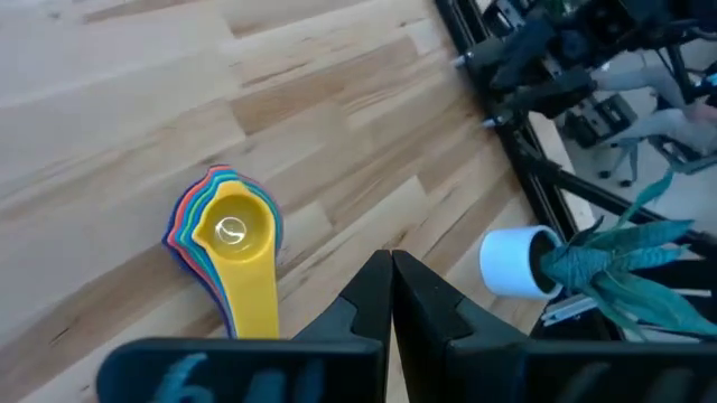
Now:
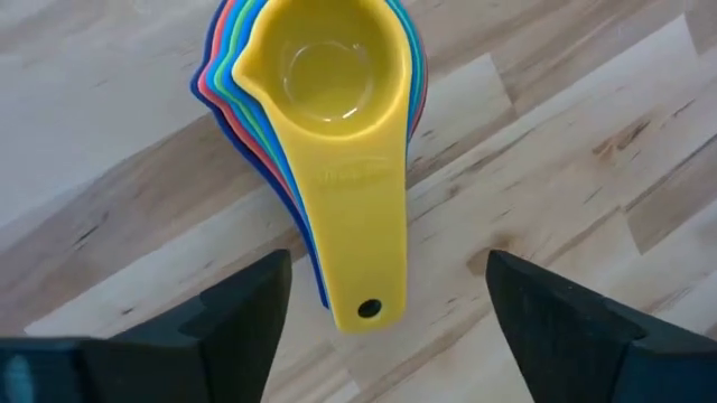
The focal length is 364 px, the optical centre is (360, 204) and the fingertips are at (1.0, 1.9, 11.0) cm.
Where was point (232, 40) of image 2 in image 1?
[189, 220]
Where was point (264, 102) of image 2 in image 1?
[207, 248]
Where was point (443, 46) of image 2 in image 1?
[291, 198]
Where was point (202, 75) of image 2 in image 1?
[170, 235]
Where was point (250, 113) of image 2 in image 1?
[198, 253]
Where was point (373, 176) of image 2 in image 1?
[260, 278]
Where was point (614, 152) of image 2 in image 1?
[392, 248]
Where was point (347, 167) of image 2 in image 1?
[247, 275]
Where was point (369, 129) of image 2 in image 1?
[256, 256]
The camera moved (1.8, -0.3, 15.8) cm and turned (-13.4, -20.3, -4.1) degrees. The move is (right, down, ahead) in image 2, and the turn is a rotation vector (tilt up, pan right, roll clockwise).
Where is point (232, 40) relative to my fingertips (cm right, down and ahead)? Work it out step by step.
In image 1: (189, 220)
Lens distortion: small
Without the rotation = (189, 220) rotated by (13.4, 20.3, 4.1) degrees = (330, 129)
Disparity in x = 330 - 232 = 98 px
Pixels from centre = 330 - 360 = -30 px
Depth = (focal length × move right - pixels from centre × move ahead) / disparity = (364 × 1.8 - (-30) × 15.8) / 98 = (655.2 - (-474)) / 98 = 1129.2 / 98 = 11.5 cm
Right of the camera = (x - centre x) × depth / focal length = (232 - 360) × 11.5 / 364 = -4.0 cm
Down from the camera = (y - centre y) × depth / focal length = (40 - 204) × 11.5 / 364 = -5.2 cm
Offset = (right, down, depth) - fingertips = (-4.0, -5.2, 11.5) - (1.0, 1.9, 11.0) = (-5.0, -7.1, 0.5) cm
Would the fingertips close on that exact spot? no
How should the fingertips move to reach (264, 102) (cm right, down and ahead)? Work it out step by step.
In image 1: (207, 248)
Lens distortion: small
Without the rotation = (207, 248) rotated by (13.4, 20.3, 4.1) degrees = (345, 156)
Disparity in x = 345 - 264 = 81 px
Pixels from centre = 345 - 360 = -15 px
Depth = (focal length × move right - pixels from centre × move ahead) / disparity = (364 × 1.8 - (-15) × 15.8) / 81 = (655.2 - (-237)) / 81 = 892.2 / 81 = 11.0 cm
Right of the camera = (x - centre x) × depth / focal length = (264 - 360) × 11.0 / 364 = -2.9 cm
Down from the camera = (y - centre y) × depth / focal length = (102 - 204) × 11.0 / 364 = -3.1 cm
Offset = (right, down, depth) - fingertips = (-2.9, -3.1, 11.0) - (1.0, 1.9, 11.0) = (-3.9, -5.0, 0.0) cm
Would the fingertips close on that exact spot? no
